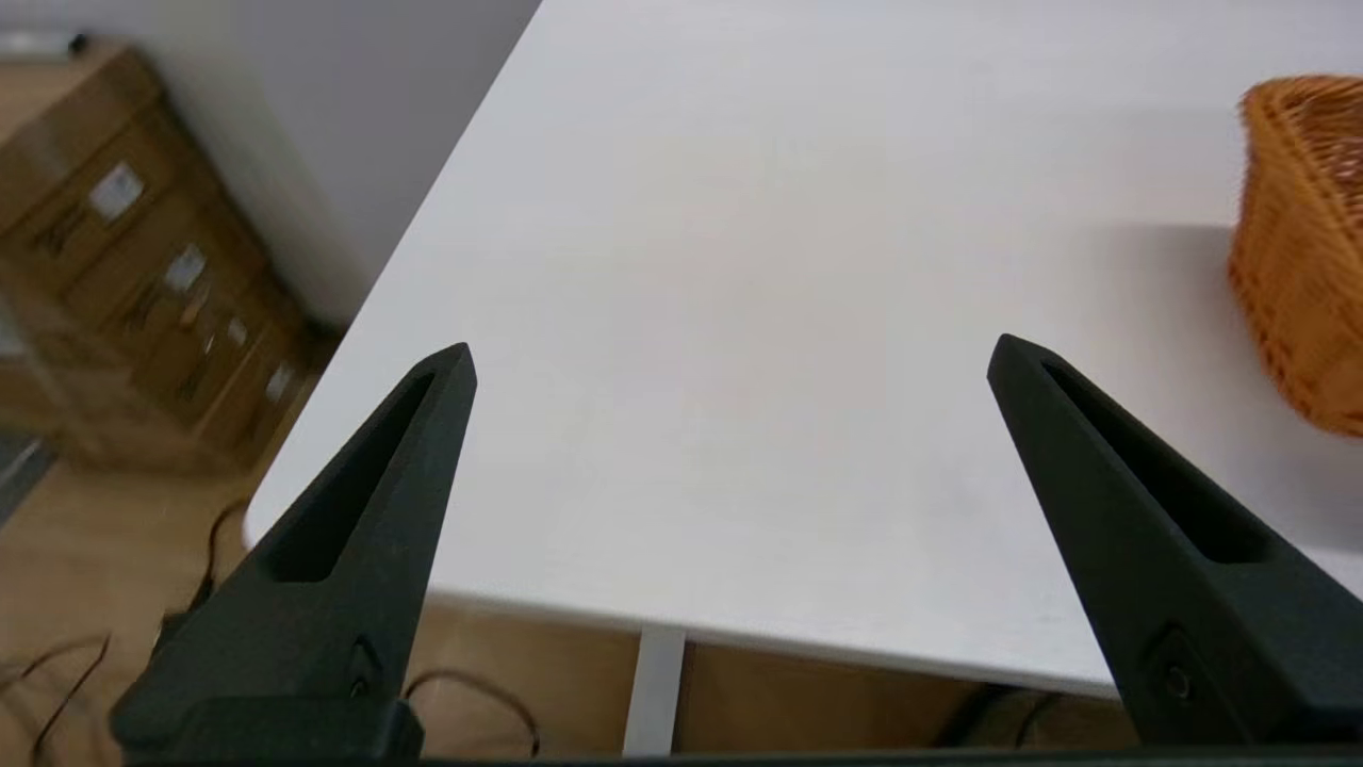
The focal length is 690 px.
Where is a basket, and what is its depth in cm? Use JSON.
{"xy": [1304, 245], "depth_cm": 30.4}
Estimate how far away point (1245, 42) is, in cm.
54.3
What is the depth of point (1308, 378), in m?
0.323
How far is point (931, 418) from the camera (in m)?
0.341
